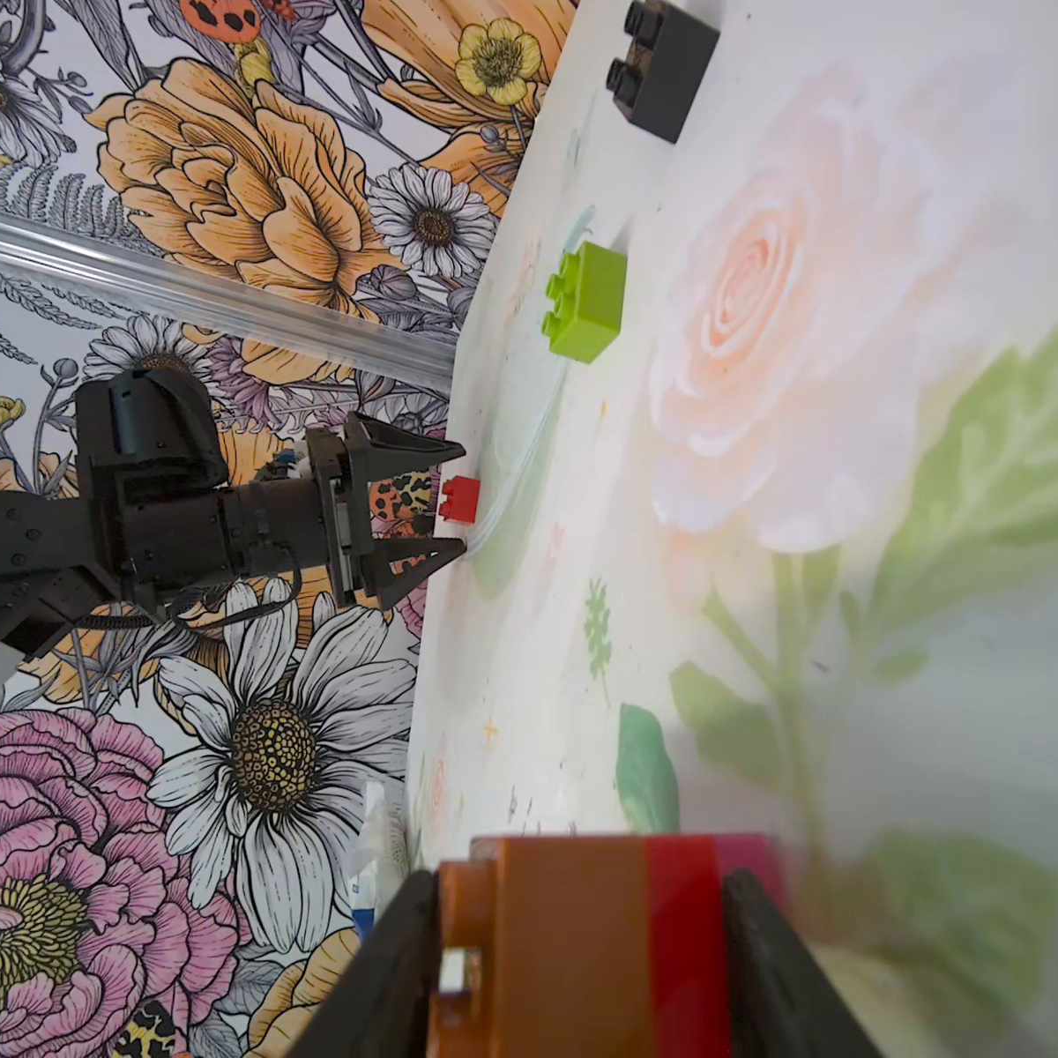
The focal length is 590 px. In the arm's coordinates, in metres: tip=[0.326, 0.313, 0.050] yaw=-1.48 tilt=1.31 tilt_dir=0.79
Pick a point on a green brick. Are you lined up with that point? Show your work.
Green brick: at (588, 302)
Spot straight below the gripper: (804, 880)
Gap right in the image ≈ -0.072 m
Gap up in the image ≈ 0.183 m
Image right, in the arm's axes = (cos(yaw), sin(yaw)) = (cos(-1.48), sin(-1.48)) = (0.091, -0.996)
Image up, in the arm's axes = (-sin(yaw), cos(yaw)) = (0.996, 0.091)
Move = gap right × image right + gap up × image up = -0.072 × (0.091, -0.996) + 0.183 × (0.996, 0.091) = (0.176, 0.088) m
New position = tip + move = (0.326, 0.313) + (0.176, 0.088) = (0.502, 0.401) m
Distance to move = √(0.176² + 0.088²) = 0.197 m
Lined up (within 0.02 m)? 0.197 ≥ 0.02, so no
